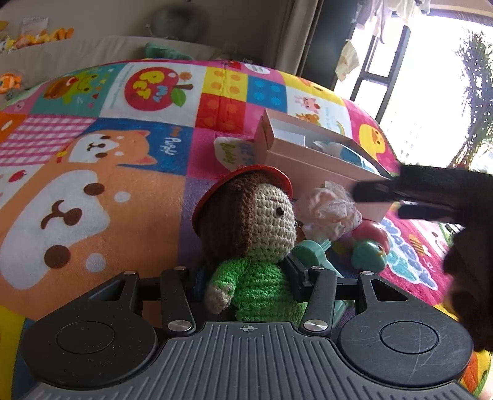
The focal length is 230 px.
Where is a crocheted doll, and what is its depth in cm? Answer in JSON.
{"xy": [243, 222], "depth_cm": 11.6}
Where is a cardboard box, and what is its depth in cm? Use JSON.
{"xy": [279, 145], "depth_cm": 25.0}
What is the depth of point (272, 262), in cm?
12.1
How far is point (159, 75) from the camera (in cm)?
42.1
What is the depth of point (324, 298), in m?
0.08
